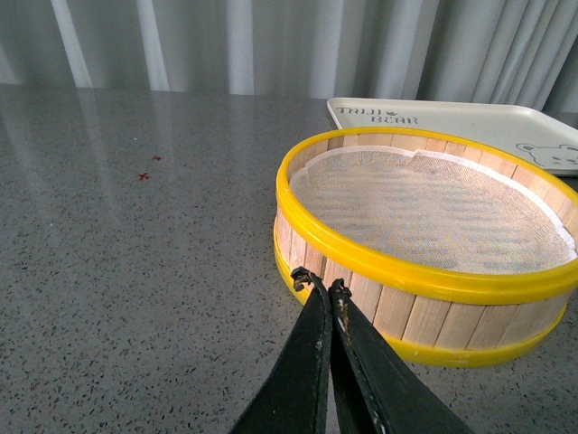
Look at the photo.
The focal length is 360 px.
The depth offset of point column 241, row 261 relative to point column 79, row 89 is -37.7 centimetres.
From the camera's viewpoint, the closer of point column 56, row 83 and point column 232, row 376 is point column 232, row 376.
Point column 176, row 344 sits 21.3 centimetres from the camera.
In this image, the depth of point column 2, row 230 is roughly 29.7 centimetres.
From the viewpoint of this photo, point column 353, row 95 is 69.7 centimetres away.
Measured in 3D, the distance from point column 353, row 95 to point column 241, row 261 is 52.7 centimetres.
